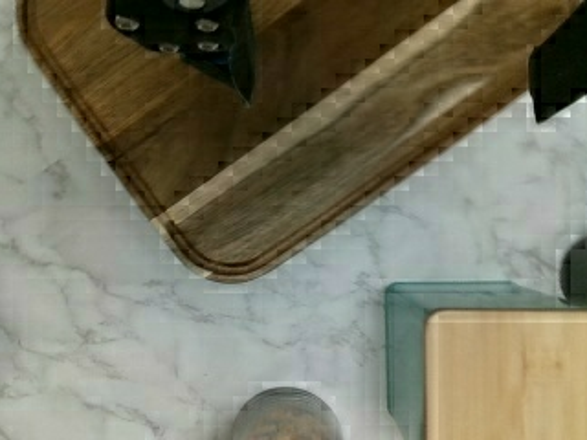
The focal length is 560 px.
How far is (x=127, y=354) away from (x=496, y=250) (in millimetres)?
320

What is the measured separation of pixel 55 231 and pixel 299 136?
0.219m

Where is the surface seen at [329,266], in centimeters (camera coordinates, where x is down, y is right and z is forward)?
(3.9, 3.0, 47.3)

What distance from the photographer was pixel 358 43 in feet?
1.495

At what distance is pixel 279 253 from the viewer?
460 mm

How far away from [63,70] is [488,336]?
1.227 ft

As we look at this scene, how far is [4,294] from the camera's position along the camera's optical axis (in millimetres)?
472

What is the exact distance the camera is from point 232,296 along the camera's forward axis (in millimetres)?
473

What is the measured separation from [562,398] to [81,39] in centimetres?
42.9

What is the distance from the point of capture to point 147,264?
0.472 meters

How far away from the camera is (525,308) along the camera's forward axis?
33.6 centimetres

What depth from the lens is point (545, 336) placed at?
333 millimetres

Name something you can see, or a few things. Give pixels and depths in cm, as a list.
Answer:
- cutting board (312, 154): 45.8 cm

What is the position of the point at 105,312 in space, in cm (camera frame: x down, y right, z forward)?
(7.8, -15.8, 47.3)

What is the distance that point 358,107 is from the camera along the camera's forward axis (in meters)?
0.457
